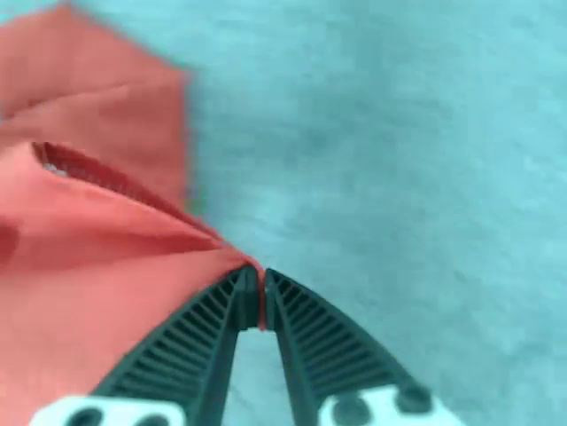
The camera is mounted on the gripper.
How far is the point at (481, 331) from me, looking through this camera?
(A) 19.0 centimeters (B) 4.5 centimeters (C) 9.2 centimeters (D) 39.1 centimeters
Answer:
(A) 19.0 centimeters
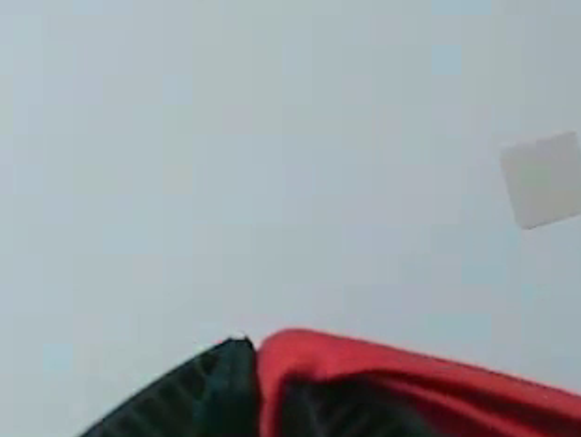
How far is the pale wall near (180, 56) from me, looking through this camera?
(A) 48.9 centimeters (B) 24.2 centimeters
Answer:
(A) 48.9 centimeters
